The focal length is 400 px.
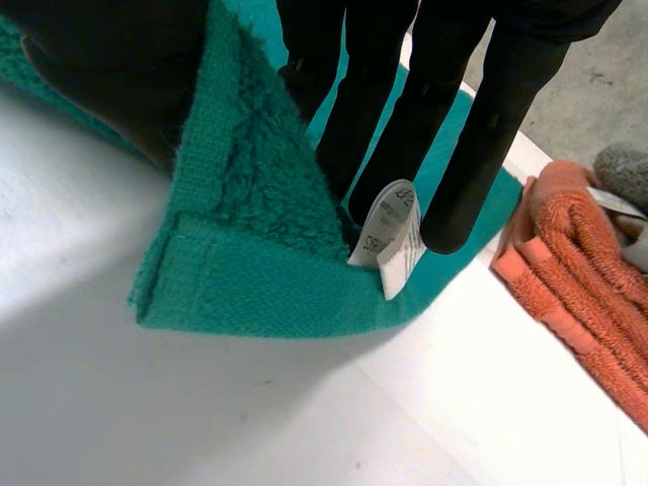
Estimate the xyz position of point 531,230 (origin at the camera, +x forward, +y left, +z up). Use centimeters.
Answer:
(25.6, -13.6, 0.6)

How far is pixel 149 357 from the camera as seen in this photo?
0.118 meters

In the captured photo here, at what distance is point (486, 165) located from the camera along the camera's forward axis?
11.4 cm

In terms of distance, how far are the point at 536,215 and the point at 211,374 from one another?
0.211 m

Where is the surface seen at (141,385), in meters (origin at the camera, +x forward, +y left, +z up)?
(0.113, 0.051, -0.042)

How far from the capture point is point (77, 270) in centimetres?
12.0

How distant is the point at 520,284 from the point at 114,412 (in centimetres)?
22.2

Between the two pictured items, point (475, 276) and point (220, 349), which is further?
point (475, 276)

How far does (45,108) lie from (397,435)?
174 millimetres

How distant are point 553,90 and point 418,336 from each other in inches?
20.05

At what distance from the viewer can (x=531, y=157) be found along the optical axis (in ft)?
1.644

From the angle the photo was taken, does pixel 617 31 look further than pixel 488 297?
Yes

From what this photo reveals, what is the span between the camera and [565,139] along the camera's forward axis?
0.550 m

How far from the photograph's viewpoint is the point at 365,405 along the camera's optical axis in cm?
14.5

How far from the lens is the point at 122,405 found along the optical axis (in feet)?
0.357

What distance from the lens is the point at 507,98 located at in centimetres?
10.6

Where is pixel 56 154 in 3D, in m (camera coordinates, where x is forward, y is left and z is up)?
(0.135, 0.090, 0.029)

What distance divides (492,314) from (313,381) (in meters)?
0.126

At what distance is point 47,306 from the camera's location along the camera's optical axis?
0.112 metres

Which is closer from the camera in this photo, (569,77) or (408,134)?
(408,134)

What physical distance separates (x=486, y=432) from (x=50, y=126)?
0.208 m

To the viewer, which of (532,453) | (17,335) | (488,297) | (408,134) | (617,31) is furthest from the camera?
(617,31)

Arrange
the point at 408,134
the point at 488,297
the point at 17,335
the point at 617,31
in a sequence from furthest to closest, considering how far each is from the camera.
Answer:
the point at 617,31 → the point at 488,297 → the point at 408,134 → the point at 17,335
